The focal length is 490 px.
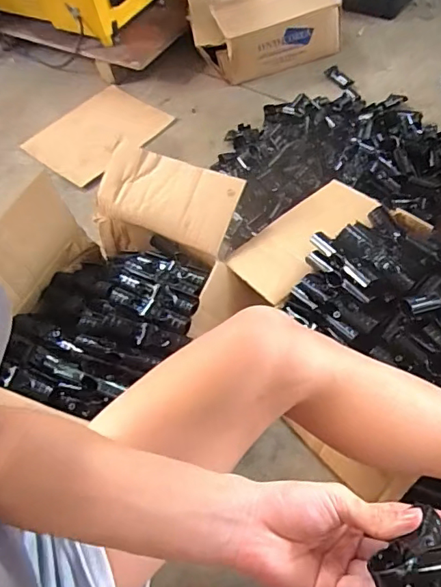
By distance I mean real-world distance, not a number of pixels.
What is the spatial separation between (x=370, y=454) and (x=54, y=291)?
588 mm

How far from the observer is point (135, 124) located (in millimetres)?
1295

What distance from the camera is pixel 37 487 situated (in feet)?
1.231

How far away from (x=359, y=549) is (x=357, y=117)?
3.074ft

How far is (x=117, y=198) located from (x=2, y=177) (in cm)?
51.0

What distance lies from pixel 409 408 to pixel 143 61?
1168 millimetres

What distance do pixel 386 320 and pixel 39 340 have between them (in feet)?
1.705

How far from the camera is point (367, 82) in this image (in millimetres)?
1242

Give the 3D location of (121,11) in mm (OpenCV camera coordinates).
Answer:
(-253, -748, 1355)

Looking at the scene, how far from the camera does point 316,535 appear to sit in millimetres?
345

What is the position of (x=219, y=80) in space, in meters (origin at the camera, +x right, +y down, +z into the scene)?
(0.006, -0.565, 1.323)

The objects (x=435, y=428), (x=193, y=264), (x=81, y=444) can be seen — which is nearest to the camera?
(x=81, y=444)

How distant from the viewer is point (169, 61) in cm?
134.4

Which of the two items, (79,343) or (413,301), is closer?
(413,301)

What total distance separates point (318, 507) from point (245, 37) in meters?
1.155

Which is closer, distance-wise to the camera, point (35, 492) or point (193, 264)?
point (35, 492)

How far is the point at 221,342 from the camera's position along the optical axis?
0.534 m

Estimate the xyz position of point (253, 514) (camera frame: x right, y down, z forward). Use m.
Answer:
(0.025, 0.158, 0.348)

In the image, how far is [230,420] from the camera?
1.677 feet

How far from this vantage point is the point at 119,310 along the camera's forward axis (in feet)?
2.466

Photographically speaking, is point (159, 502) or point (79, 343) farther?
point (79, 343)

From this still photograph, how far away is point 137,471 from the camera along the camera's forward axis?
37.9cm

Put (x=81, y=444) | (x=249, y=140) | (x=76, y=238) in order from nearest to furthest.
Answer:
(x=81, y=444) → (x=76, y=238) → (x=249, y=140)
